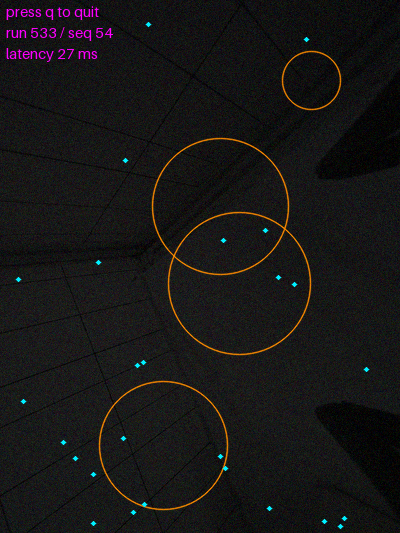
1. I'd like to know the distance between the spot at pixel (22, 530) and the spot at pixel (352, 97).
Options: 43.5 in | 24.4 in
24.4 in
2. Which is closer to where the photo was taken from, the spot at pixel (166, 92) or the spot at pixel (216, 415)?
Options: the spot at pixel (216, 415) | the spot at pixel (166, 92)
the spot at pixel (166, 92)
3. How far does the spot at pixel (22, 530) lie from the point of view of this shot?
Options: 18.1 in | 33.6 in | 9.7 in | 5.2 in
9.7 in
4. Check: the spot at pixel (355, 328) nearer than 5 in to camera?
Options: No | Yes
No
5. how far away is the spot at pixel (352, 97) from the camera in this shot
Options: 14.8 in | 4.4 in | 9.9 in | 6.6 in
9.9 in
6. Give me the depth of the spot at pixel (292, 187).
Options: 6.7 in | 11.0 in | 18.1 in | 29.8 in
11.0 in
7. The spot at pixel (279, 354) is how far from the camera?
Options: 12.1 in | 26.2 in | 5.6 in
12.1 in
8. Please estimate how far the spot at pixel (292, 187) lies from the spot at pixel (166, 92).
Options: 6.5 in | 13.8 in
6.5 in
